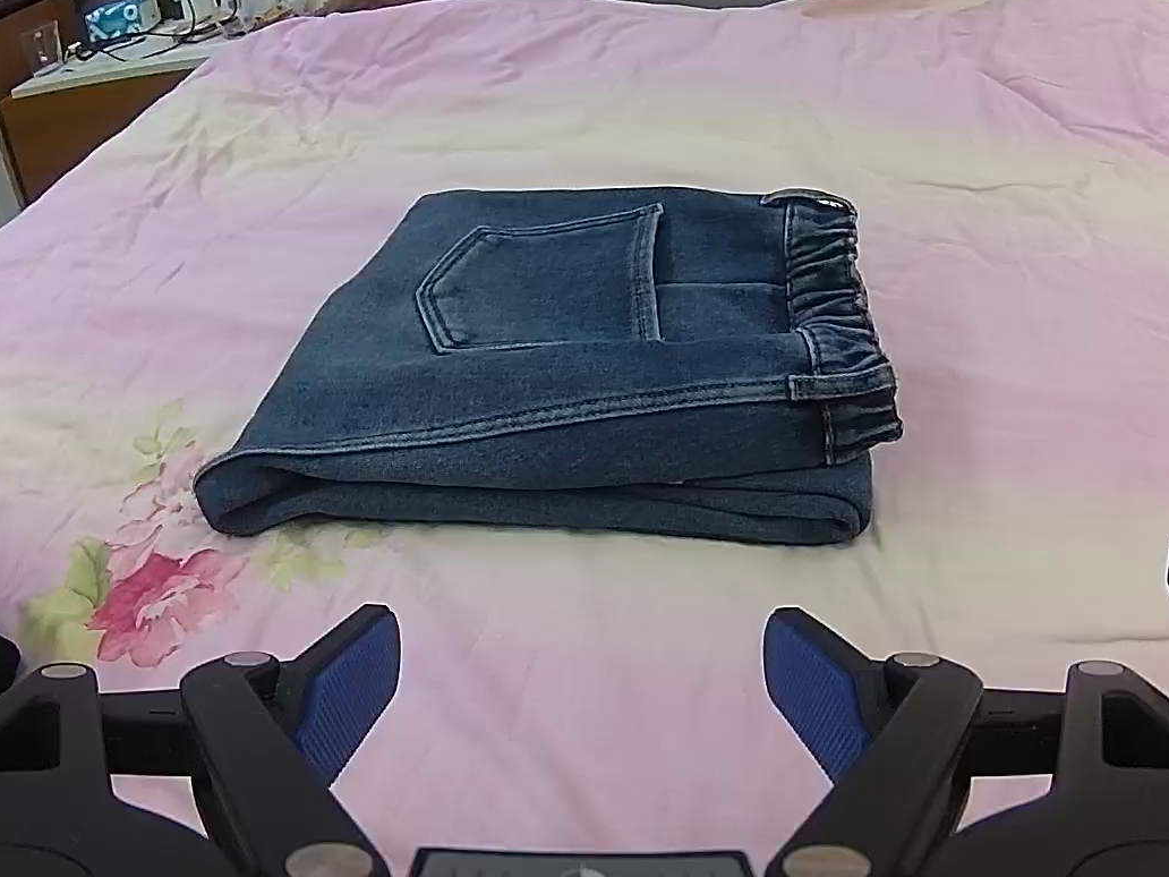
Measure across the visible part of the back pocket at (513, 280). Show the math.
Actual span ≈ 11.5 cm
Edge pixels: (419, 286), (651, 272)
Span in pixels = sqrt((651 - 419)^2 + (286 - 272)^2) = 232 px
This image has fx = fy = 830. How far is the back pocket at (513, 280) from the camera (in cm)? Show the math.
Depth = focal length * actual span / span in pixels = 830 * 11.5 / 232 = 41.1 cm
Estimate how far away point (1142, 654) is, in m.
0.26
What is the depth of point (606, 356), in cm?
33.2
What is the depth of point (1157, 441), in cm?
35.1
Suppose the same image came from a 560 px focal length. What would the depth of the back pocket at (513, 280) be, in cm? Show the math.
Depth = focal length * actual span / span in pixels = 560 * 11.5 / 232 = 27.8 cm
